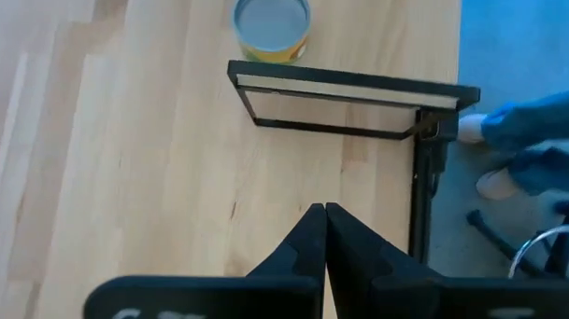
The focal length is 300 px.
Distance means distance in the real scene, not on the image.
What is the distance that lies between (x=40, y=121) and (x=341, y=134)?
41.9cm

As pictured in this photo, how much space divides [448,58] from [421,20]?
4.4 centimetres

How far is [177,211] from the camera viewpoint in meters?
0.406

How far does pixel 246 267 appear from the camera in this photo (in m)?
0.394

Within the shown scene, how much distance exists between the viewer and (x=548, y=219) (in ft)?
3.574

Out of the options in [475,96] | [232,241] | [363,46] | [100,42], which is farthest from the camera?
[100,42]

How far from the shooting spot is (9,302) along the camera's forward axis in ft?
1.293

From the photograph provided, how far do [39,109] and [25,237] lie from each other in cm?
17.5

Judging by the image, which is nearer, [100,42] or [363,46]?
[363,46]

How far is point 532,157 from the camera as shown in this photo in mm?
973

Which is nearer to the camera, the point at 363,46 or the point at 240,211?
the point at 363,46

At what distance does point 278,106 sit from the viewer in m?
0.423

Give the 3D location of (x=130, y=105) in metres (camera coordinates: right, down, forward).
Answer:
(-0.216, -0.075, 0.428)

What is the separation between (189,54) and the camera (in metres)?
0.437

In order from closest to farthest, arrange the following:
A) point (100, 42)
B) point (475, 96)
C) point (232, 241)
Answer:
point (475, 96) < point (232, 241) < point (100, 42)

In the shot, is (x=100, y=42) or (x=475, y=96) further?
(x=100, y=42)

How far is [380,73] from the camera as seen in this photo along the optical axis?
0.274 metres

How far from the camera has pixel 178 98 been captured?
0.428m

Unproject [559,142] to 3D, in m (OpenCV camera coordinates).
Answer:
(1.012, -0.064, 1.074)

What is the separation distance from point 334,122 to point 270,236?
0.177 metres

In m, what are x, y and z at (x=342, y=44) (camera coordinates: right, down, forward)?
(0.054, -0.106, 0.278)

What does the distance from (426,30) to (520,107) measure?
86.3 cm

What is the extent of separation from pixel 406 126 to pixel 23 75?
0.546m
